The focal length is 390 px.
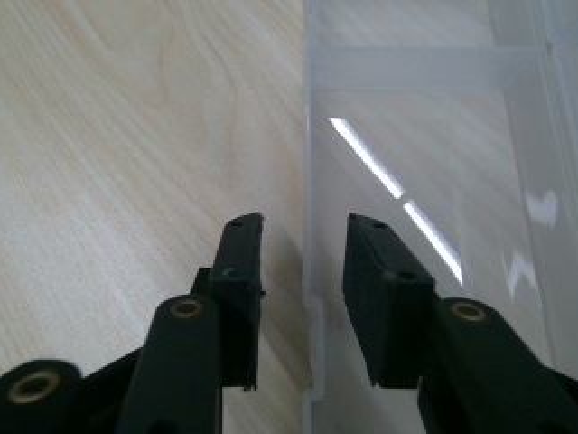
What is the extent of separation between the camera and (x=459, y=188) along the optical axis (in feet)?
0.424

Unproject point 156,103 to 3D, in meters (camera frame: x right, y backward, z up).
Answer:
(-0.047, -0.136, 0.040)

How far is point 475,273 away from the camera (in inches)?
4.77

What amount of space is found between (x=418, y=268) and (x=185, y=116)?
0.315 feet

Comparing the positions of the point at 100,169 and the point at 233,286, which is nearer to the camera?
the point at 233,286

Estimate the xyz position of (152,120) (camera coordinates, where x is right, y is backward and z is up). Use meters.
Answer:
(-0.048, -0.134, 0.034)

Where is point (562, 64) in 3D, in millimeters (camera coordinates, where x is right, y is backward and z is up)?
(94, -141, 53)

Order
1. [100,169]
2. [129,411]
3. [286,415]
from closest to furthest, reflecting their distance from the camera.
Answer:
1. [129,411]
2. [286,415]
3. [100,169]

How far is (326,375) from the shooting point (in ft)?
0.364

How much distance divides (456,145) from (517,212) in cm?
2.8

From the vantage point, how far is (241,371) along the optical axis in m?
0.074

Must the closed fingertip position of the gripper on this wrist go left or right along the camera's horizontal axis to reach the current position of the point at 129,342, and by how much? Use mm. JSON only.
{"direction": "left", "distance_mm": 49}

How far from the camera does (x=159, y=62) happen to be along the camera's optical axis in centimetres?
14.1

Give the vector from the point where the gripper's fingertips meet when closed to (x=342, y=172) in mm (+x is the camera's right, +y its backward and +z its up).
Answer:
(15, -17, 21)

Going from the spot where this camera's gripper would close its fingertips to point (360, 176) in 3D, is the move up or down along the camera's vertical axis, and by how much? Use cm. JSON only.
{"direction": "up", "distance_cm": 2.0}

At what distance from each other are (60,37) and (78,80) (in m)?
0.023

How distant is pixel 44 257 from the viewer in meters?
0.118

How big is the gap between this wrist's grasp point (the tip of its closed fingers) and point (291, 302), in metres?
0.019

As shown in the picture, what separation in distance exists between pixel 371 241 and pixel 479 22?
114 millimetres

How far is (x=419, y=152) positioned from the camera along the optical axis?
0.436ft

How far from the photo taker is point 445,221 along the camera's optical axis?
0.413 ft

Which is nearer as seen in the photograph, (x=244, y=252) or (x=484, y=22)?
(x=244, y=252)

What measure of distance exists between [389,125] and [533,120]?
1.83 inches

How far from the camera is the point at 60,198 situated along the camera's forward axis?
0.125 metres

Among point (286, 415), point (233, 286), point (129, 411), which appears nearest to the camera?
point (129, 411)

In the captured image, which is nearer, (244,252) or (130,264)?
(244,252)

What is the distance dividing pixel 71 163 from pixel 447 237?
125 mm
